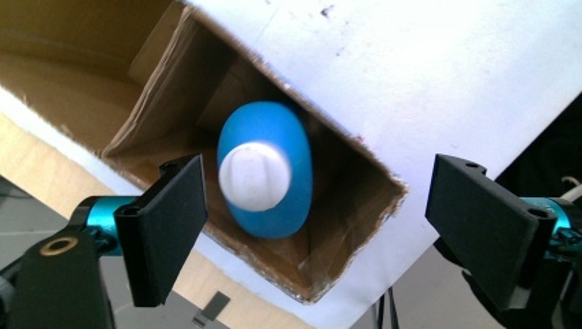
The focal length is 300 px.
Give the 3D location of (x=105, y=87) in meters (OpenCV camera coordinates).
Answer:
(-0.157, -0.066, 0.250)

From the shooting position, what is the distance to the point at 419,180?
0.332m

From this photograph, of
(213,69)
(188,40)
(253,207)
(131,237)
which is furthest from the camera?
(213,69)

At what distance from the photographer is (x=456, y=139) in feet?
1.052

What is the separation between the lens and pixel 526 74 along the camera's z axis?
0.303 metres

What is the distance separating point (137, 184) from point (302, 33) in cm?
22.1

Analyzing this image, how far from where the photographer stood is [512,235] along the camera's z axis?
69mm

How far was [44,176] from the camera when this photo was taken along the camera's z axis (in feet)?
1.208

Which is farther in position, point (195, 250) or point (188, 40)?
point (195, 250)

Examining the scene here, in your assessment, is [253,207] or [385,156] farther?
[385,156]

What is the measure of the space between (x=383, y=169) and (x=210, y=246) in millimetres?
271

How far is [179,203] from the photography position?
0.283 feet

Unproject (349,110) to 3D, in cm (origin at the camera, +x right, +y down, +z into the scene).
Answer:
(6.2, -5.8, 31.8)

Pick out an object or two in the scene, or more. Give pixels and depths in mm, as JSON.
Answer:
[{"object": "blue bottle", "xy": [266, 180], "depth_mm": 133}]

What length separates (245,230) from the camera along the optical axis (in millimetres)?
197

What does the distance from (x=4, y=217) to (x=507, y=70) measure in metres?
1.508

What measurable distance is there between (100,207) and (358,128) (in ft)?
0.911

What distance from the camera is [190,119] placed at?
11.33 inches
